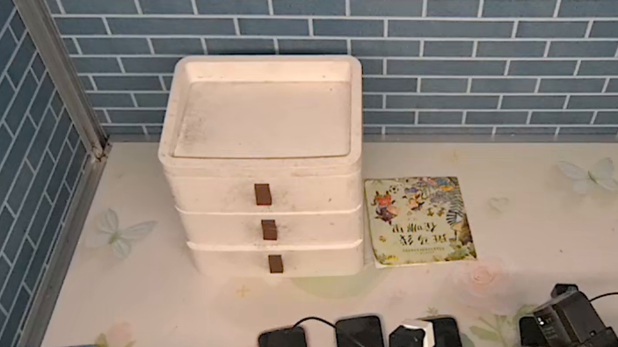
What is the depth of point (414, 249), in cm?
106.4
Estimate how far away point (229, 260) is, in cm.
99.5
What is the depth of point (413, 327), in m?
0.659
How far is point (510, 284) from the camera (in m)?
1.031
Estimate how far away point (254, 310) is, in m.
1.004
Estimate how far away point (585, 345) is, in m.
0.706
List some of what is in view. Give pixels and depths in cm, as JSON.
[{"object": "white three-drawer storage box", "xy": [261, 157], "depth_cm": 86.4}, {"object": "colourful children's picture book", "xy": [417, 220], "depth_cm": 111.2}]
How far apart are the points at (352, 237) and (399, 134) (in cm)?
35.4
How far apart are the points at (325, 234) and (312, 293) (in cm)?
11.4
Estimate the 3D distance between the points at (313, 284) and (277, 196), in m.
0.194
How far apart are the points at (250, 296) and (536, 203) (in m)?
0.519
